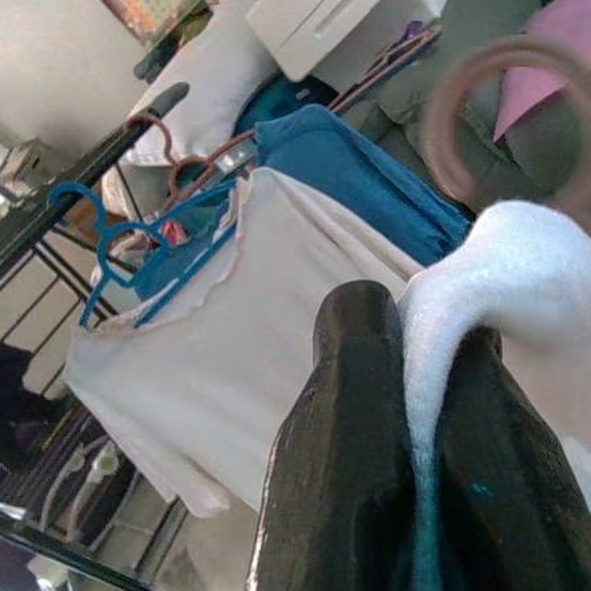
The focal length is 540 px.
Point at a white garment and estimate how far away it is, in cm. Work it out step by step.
Pixel: (193, 389)
Edges: (135, 464), (319, 193)
Size in pixels = sqrt((319 - 135)^2 + (464 - 193)^2) = 328 px
True size ≈ 43.9 cm
Distance from the camera = focal length * true size / size in pixels = 540 * 43.9 / 328 = 72.3 cm
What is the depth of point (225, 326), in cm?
69.5
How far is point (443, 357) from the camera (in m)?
0.068
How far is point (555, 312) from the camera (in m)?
0.081
